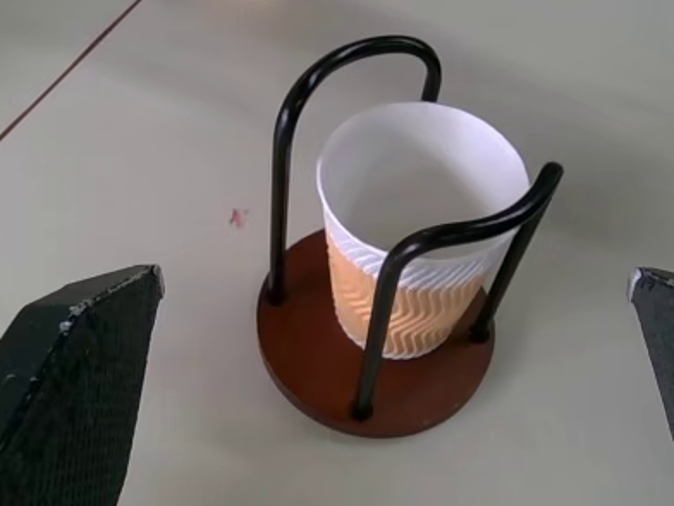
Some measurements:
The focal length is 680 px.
Question: Tell me how far into the scene the surface at (x=71, y=121) sits, measured from the camera. Use metres. Return JSON.
Answer: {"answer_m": 0.350}

Question: Would you say the surface at (x=18, y=160) lies more than 0.1 metres from where the camera is? Return JSON.
Answer: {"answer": true}

Question: Between the surface at (x=432, y=419) and the surface at (x=71, y=121), how far is it? Use metres. Return JSON.
Answer: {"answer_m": 0.235}

Question: What's the camera depth reading for the surface at (x=432, y=419)? Use metres. Return JSON.
Answer: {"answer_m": 0.265}

Question: The surface at (x=18, y=160) and the surface at (x=379, y=496): distance? Use metres. Return JSON.
Answer: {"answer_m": 0.233}

